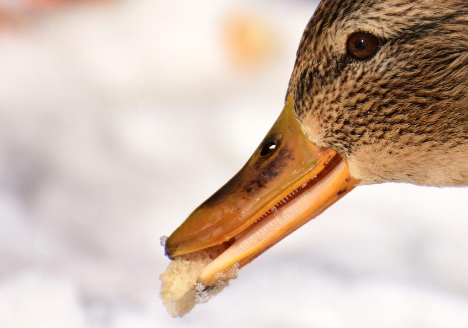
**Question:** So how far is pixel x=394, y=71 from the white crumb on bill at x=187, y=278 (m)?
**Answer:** About 0.077 meters, straight-line.

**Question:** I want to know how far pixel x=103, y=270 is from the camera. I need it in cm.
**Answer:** That's 35.2 centimeters.

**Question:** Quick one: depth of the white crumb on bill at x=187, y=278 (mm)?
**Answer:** The camera is 257 millimeters from the white crumb on bill at x=187, y=278.

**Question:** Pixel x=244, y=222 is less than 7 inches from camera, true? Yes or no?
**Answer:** no

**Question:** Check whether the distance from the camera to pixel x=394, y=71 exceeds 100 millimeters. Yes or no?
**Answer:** yes

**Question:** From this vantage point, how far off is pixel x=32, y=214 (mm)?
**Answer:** About 370 millimeters from the camera.

